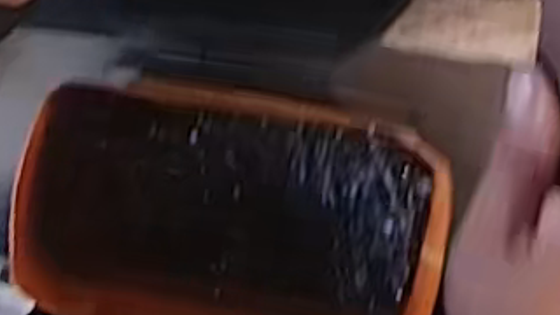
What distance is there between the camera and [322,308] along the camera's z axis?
22.04 inches

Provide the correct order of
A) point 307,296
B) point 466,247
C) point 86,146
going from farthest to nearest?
point 307,296
point 86,146
point 466,247

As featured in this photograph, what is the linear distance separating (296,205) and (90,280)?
0.115 m

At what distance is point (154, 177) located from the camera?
524 mm

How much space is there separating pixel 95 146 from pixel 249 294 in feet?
0.377

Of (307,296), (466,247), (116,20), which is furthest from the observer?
(116,20)

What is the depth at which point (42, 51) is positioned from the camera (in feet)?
2.999

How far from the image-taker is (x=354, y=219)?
0.554 metres

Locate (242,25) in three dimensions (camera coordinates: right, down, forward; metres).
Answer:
(-0.033, -0.115, 0.924)

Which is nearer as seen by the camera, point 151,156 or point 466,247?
point 466,247

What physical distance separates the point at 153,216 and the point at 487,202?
20.2 cm

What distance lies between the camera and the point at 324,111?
55.1 centimetres

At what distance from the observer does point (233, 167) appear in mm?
536

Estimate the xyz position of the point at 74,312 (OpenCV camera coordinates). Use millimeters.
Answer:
(-100, 75, 500)

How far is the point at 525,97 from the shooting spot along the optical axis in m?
0.368

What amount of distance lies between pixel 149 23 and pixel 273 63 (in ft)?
0.378

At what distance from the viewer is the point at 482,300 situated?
0.386 meters

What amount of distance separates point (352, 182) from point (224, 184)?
2.65 inches

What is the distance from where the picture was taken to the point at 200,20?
924 mm

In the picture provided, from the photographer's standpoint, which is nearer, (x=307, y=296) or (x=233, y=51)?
(x=307, y=296)

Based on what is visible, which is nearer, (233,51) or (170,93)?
(170,93)

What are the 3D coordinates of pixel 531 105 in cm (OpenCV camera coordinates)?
(8.6, -1.8, 36.7)

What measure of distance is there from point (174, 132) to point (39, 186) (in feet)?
0.241
